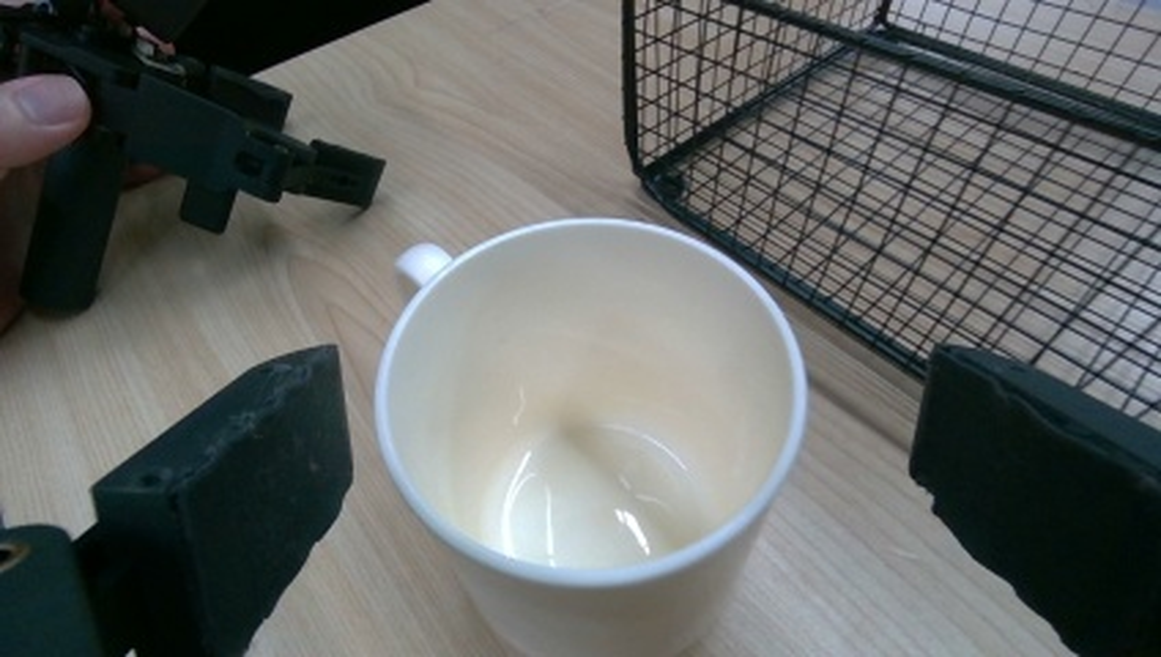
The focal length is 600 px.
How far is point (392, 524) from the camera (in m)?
0.190
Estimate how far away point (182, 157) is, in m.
0.215
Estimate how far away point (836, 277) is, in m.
0.238
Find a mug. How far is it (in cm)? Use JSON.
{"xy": [590, 384], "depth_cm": 17.9}
